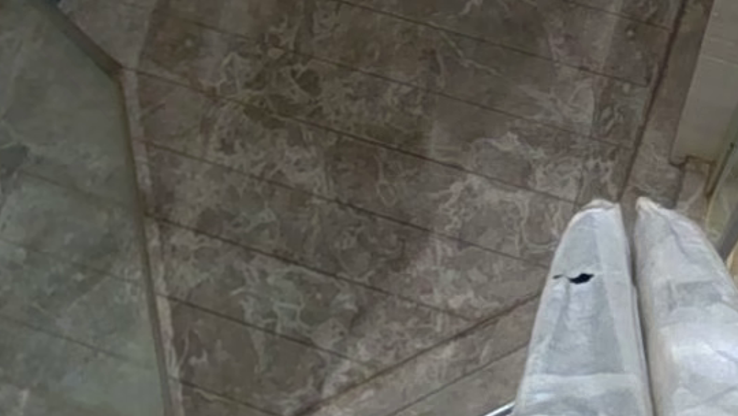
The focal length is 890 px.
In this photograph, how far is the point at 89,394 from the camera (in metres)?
0.770

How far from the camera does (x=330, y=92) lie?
1000 mm

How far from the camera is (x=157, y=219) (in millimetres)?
988

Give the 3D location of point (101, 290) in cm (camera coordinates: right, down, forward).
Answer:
(-22.8, 7.5, 84.2)

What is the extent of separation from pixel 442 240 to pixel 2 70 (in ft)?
1.333

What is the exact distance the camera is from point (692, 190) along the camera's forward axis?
87.2 cm

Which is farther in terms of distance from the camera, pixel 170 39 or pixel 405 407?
pixel 170 39

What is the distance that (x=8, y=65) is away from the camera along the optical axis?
798mm

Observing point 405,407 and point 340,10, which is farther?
point 340,10

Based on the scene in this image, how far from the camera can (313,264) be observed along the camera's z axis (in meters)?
0.937

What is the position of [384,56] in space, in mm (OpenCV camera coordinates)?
(21, -163, 1006)

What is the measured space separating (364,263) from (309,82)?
0.701ft

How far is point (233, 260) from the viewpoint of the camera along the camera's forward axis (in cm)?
95.5

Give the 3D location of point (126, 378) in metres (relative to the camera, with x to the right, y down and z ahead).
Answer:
(-0.208, 0.152, 0.838)

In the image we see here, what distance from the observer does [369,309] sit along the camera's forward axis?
91.1 cm

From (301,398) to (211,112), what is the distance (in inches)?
12.84

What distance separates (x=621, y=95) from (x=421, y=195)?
9.51 inches

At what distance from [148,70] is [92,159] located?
0.628 ft

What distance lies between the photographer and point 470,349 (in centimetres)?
88.0

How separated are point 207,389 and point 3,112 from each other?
0.312m
